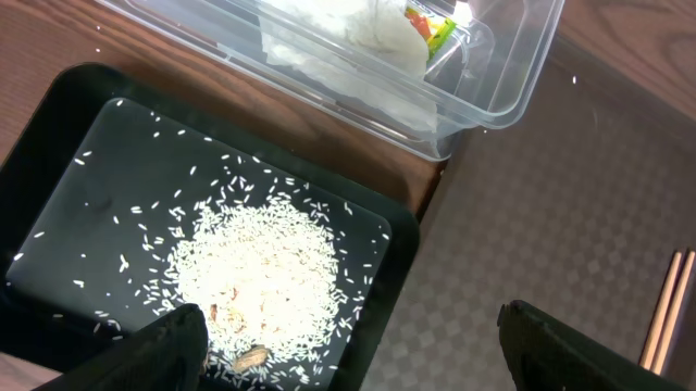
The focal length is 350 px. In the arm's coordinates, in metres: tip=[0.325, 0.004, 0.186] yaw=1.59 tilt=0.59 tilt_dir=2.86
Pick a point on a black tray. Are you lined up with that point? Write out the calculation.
Black tray: at (92, 96)
Where the gripper would land: (301, 262)
Offset right in the image ~ -0.156 m
Offset up in the image ~ 0.123 m
Image right, in the arm's axes = (cos(yaw), sin(yaw)) = (cos(1.59), sin(1.59)) = (-0.019, 1.000)
Image up, in the arm's axes = (-sin(yaw), cos(yaw)) = (-1.000, -0.019)
Move = offset right * image right + offset up * image up = -0.156 * (-0.019, 1.000) + 0.123 * (-1.000, -0.019) = (-0.120, -0.158) m
Goal = tip + move = (0.325, 0.004) + (-0.120, -0.158) = (0.205, -0.154) m
Length of the move = sqrt((-0.120)**2 + (-0.158)**2) = 0.198 m
Lined up (within 0.02 m)? 0.198 >= 0.02, so no
